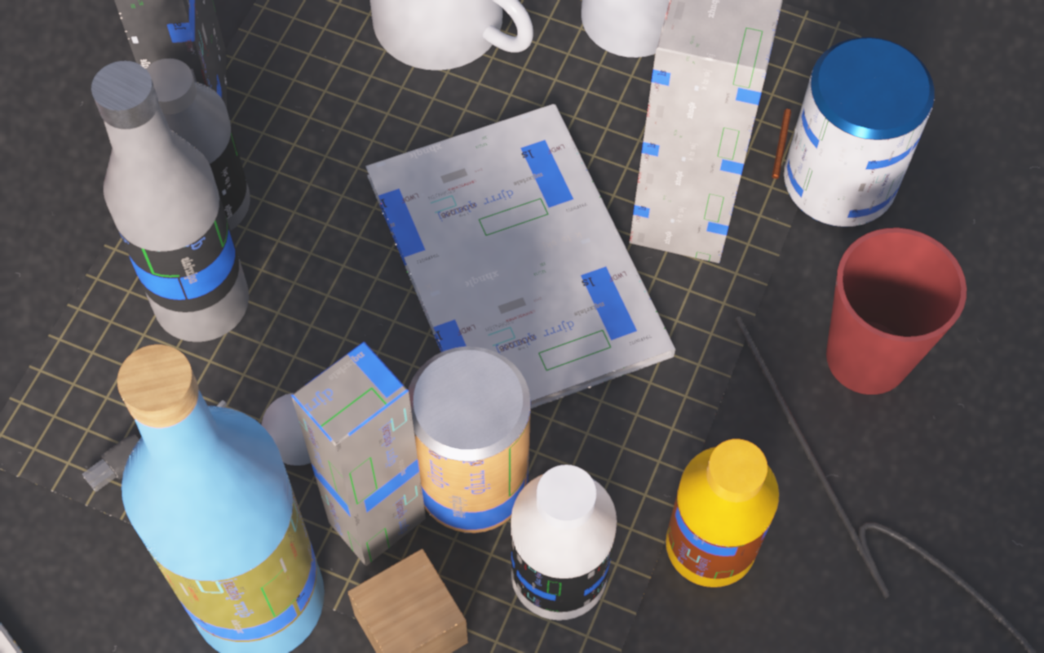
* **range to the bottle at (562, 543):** 32.4 in
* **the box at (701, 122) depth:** 35.0 in
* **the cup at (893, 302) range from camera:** 38.4 in
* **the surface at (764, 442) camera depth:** 38.0 in
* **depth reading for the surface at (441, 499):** 35.2 in
